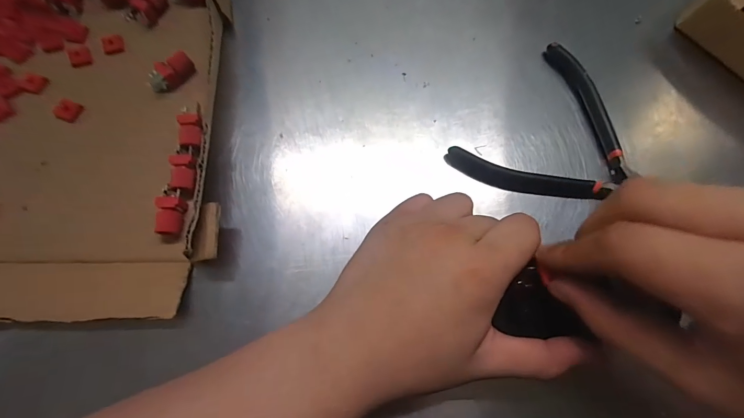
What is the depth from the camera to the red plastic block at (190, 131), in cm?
22.5
